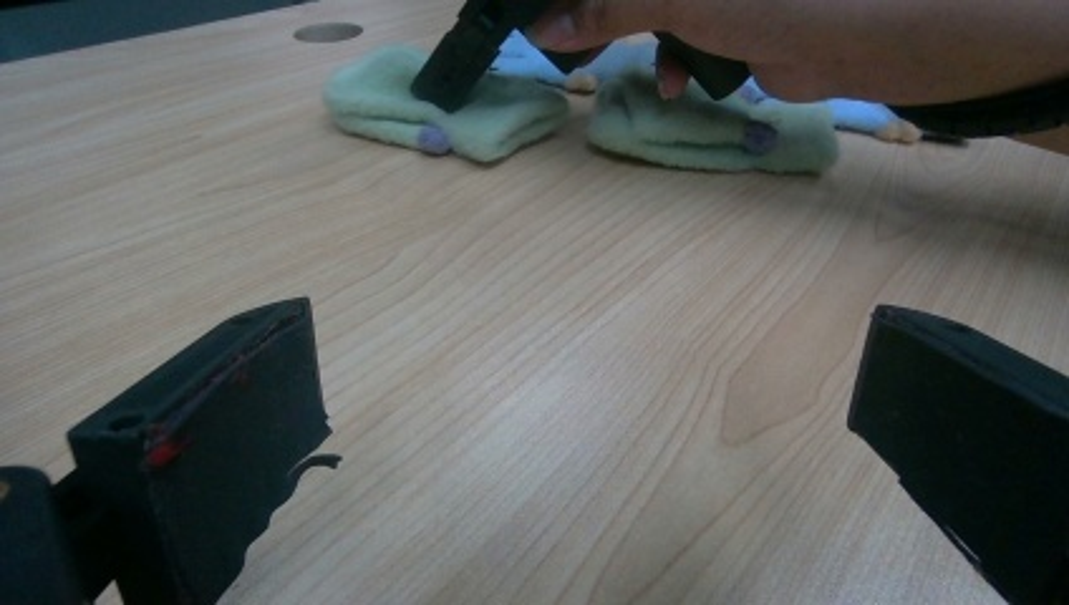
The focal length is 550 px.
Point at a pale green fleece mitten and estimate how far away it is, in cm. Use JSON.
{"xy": [513, 112], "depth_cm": 26.1}
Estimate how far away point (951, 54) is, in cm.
18.4
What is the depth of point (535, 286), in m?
0.193
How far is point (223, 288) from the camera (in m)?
0.189
